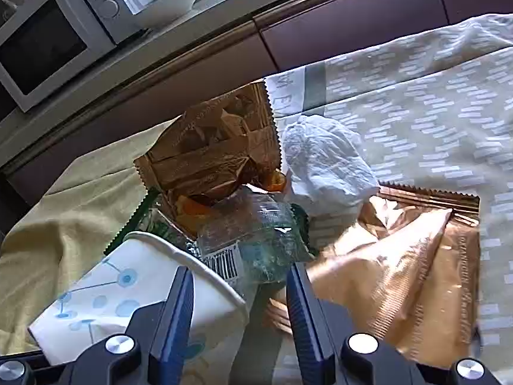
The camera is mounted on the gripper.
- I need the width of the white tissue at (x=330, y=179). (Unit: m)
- 0.046 meters or so.
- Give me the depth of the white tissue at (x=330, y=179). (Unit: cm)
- That's 18.9 centimeters.
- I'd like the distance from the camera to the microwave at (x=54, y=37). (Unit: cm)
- I'd estimate 78.2 centimeters.
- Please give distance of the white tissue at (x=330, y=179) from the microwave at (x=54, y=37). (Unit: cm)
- 86.5 centimeters
